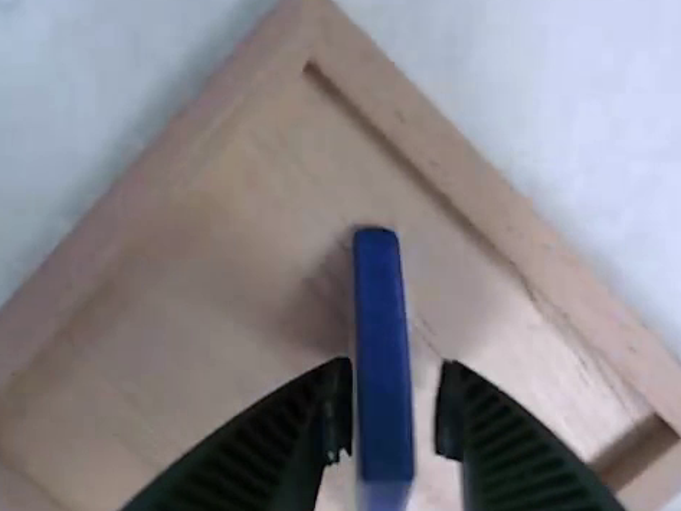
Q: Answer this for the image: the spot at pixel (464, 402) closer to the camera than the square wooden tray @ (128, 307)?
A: Yes
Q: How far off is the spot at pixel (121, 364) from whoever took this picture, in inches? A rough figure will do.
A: Close to 5 in.
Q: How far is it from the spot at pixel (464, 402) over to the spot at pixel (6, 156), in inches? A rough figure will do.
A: Somewhere around 4 in.
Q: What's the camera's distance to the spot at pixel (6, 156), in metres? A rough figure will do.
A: About 0.13 m from the camera.
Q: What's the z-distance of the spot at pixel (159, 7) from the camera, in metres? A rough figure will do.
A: Somewhere near 0.12 m.
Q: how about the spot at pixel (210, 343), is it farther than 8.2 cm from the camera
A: Yes
